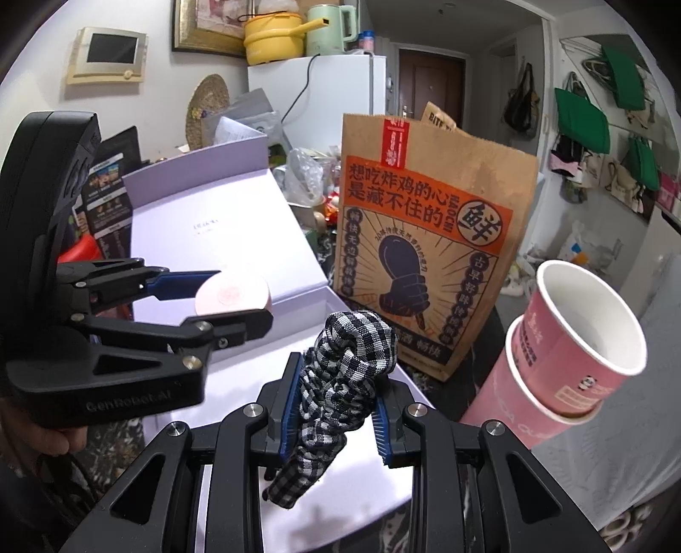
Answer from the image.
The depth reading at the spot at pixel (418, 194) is 18 cm.
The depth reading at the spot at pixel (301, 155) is 41 cm.
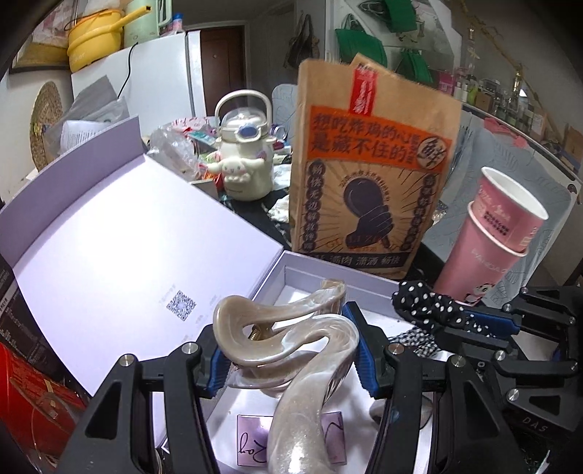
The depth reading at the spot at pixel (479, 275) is 16 cm.
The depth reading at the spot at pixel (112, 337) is 12 cm.
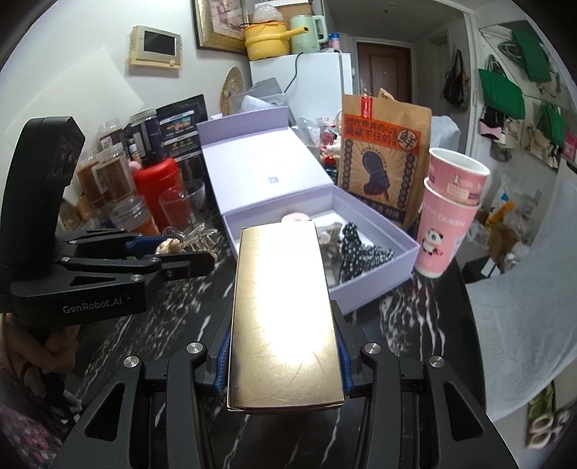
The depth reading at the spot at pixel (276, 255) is 11 cm.
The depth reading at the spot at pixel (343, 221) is 41 cm.
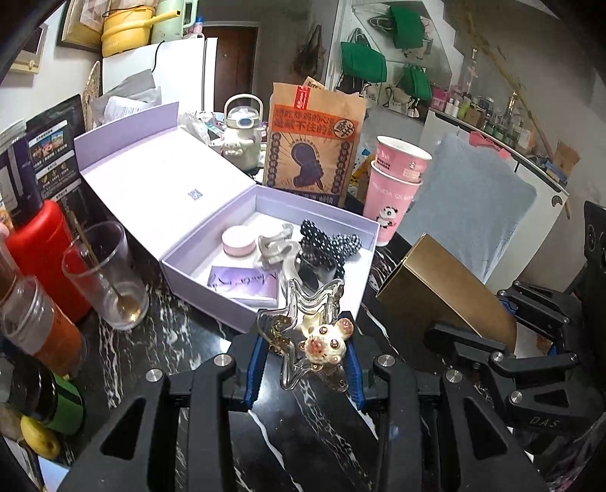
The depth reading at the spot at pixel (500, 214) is 60 cm.
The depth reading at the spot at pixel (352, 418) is 19 cm.
